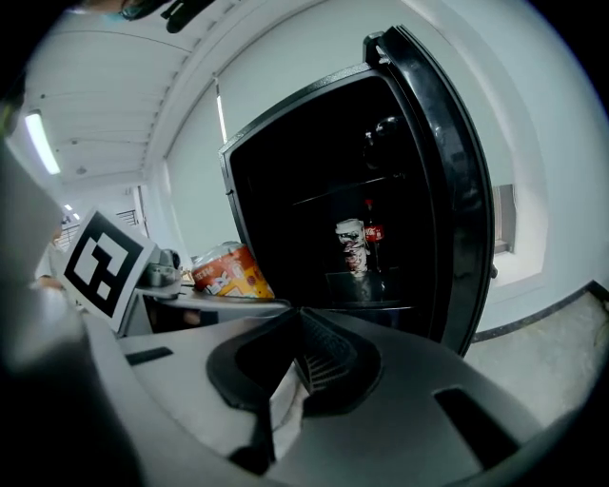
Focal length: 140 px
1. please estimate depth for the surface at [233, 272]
about 113 millimetres
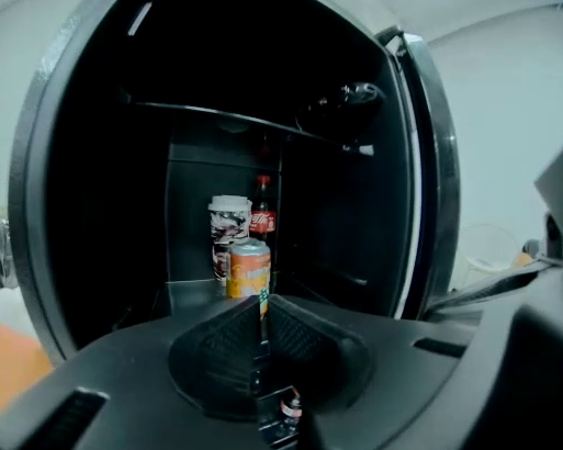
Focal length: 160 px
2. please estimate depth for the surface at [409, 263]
about 192 millimetres
